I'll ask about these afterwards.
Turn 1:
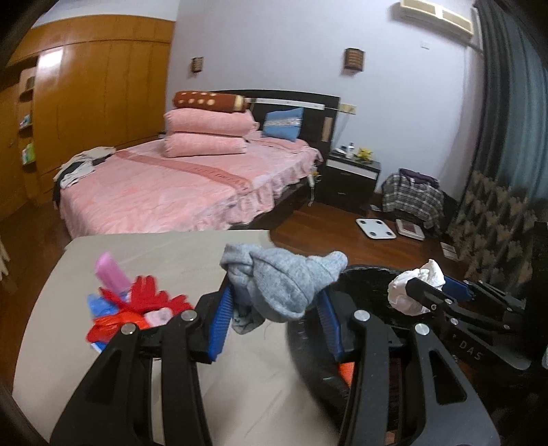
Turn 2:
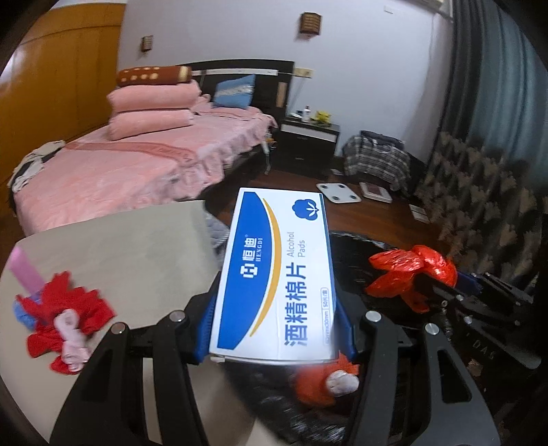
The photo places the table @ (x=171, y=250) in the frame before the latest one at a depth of 0.44 metres.
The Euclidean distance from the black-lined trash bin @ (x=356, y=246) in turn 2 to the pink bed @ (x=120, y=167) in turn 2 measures 0.88 metres.
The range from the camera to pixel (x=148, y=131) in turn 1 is 2.74 metres.
